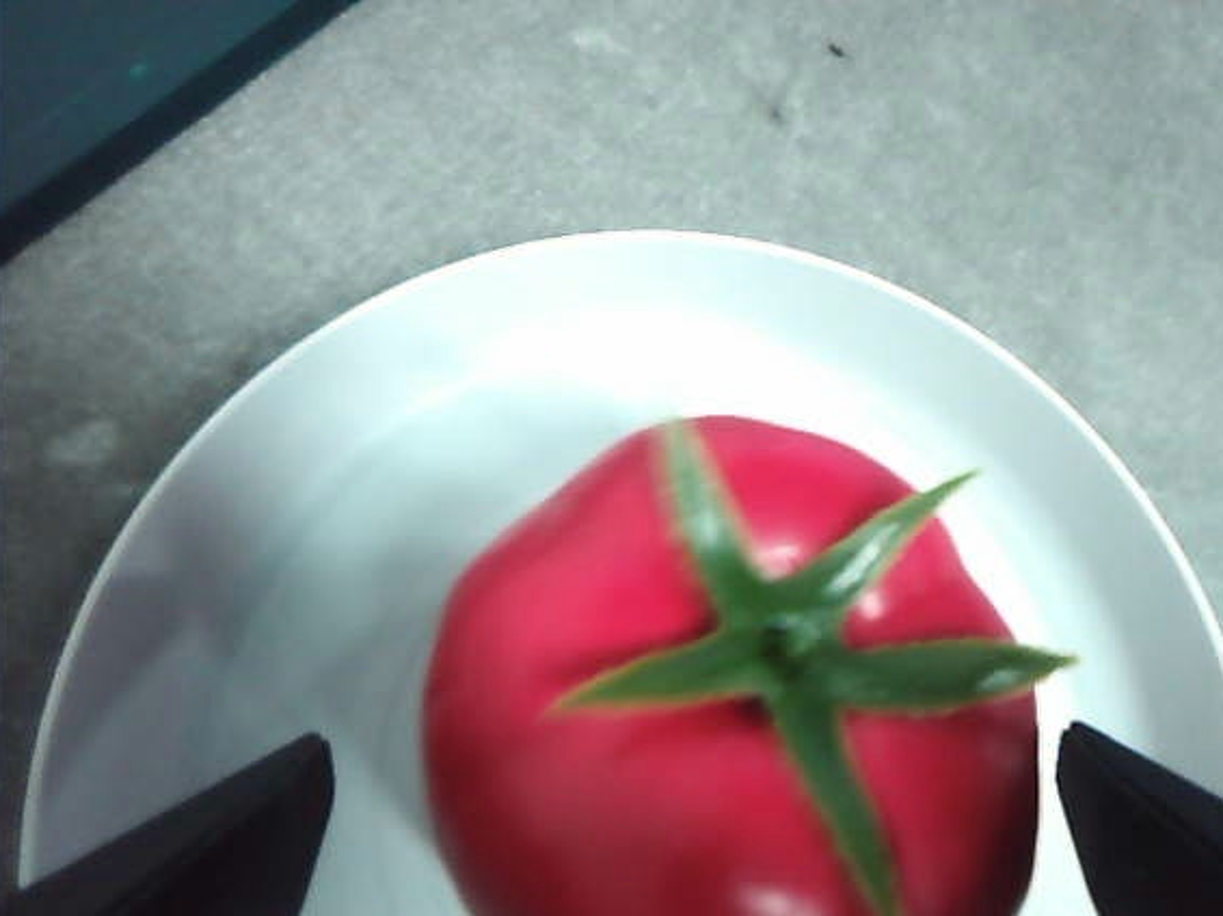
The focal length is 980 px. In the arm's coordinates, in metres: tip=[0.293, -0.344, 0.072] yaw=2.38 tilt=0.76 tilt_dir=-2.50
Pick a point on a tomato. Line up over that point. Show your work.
Tomato: pixel (729, 737)
Going straight down, the gripper lands at: (707, 755)
Gap right in the picture ≈ -0.002 m
Gap up in the picture ≈ -0.002 m
Picture right, in the arm's axes = (cos(yaw), sin(yaw)) = (cos(2.38), sin(2.38)) = (-0.724, 0.690)
Picture up, in the arm's axes = (-sin(yaw), cos(yaw)) = (-0.690, -0.724)
Move = gap right · picture right + gap up · picture up = -0.002 · (-0.724, 0.690) + (-0.002) · (-0.690, -0.724) = (0.003, 0.000) m
Goal = tip + move = (0.293, -0.344) + (0.003, 0.000) = (0.296, -0.344) m
Length of the move = √(0.003² + 0.000²) = 0.003 m
Lined up before moving (within 0.02 m)? 0.003 < 0.02, so yes
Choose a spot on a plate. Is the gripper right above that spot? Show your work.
Plate: pixel (316, 495)
Going straight down, the gripper lands at: (707, 755)
Gap right in the picture ≈ -0.060 m
Gap up in the picture ≈ 0.047 m
Picture right, in the arm's axes = (cos(yaw), sin(yaw)) = (cos(2.38), sin(2.38)) = (-0.724, 0.690)
Picture up, in the arm's axes = (-sin(yaw), cos(yaw)) = (-0.690, -0.724)
Move = gap right · picture right + gap up · picture up = -0.060 · (-0.724, 0.690) + 0.047 · (-0.690, -0.724) = (0.011, -0.075) m
Goal = tip + move = (0.293, -0.344) + (0.011, -0.075) = (0.304, -0.419) m
Length of the move = √(0.011² + (-0.075)²) = 0.076 m
Lined up (within 0.02 m)? 0.076 ≥ 0.02, so no
